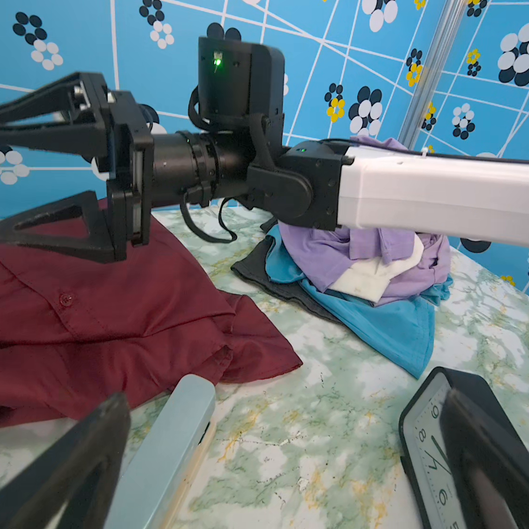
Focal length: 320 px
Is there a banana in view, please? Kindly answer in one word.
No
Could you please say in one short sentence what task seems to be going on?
Robot arms seem to be handling or folding clothes on a table.
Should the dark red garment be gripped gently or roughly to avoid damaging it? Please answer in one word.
Gently
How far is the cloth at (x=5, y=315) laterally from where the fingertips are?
Maybe 0.236 m to the left.
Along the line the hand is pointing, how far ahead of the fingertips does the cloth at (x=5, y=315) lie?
Still 0.155 m.
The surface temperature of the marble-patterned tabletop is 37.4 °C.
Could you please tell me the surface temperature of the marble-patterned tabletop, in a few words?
It is 37.4 °C.
